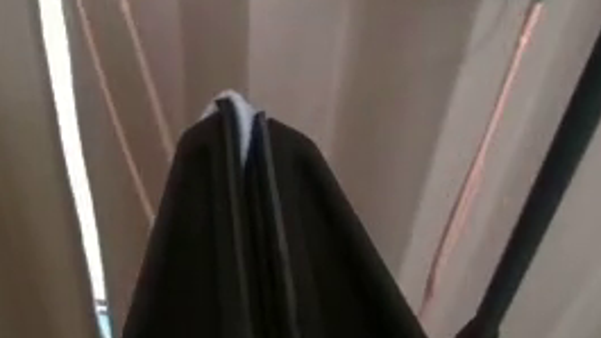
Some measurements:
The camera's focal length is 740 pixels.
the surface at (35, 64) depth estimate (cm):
74.6
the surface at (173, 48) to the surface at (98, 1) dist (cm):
10.0
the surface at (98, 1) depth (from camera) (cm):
69.6
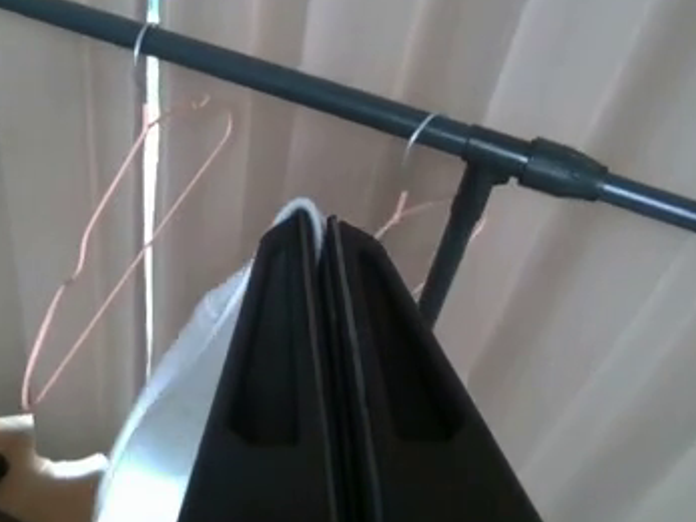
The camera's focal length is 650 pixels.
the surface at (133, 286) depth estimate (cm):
102.0
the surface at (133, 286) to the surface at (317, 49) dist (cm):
52.1
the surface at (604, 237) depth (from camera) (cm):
76.8
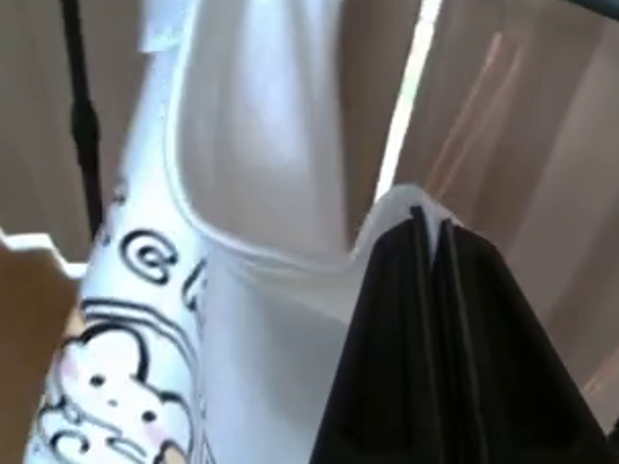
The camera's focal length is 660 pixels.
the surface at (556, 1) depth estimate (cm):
70.6
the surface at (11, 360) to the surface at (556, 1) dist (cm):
137.5
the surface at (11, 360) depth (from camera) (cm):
156.0
